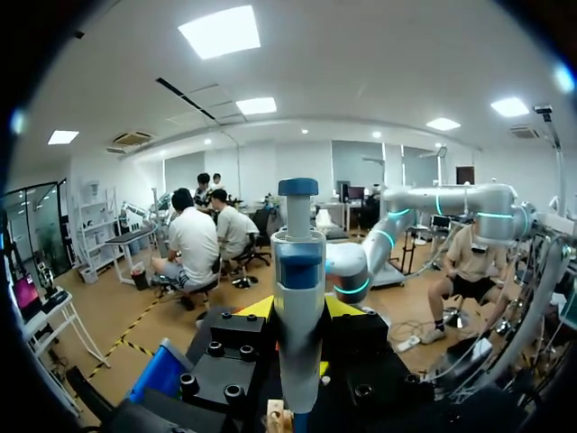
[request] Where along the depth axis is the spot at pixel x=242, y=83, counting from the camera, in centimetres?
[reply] It's 184 cm away.
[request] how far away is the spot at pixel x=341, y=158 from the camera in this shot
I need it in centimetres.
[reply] The depth is 527 cm.
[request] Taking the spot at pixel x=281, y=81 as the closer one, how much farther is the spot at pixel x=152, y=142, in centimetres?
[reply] 123 cm.
